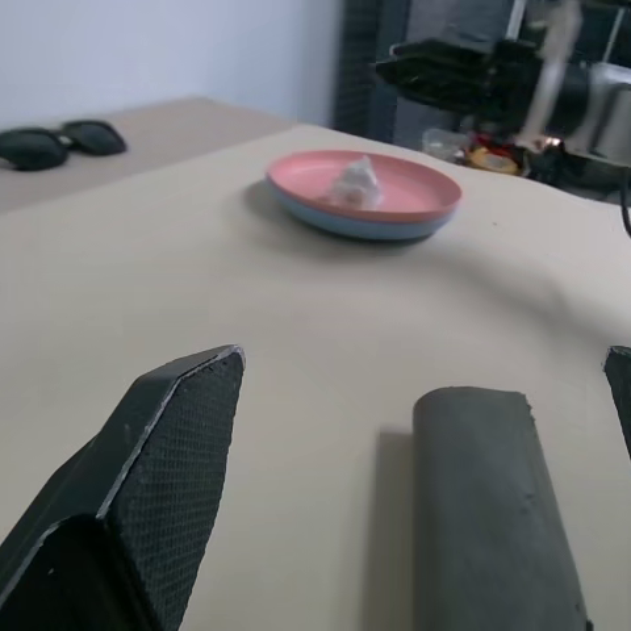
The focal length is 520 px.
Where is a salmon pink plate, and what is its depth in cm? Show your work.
Pixel: (418, 196)
Edges: (268, 174), (460, 198)
Apparent span = sqrt((460 - 268)**2 + (198 - 174)**2) = 193 px
Physical span ~ 18.9 cm
Depth = focal length * physical span / apparent span = 520 * 18.9 / 193 = 50.9 cm
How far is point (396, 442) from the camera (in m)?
0.260
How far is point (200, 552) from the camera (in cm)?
7.8
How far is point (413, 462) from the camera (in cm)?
23.0
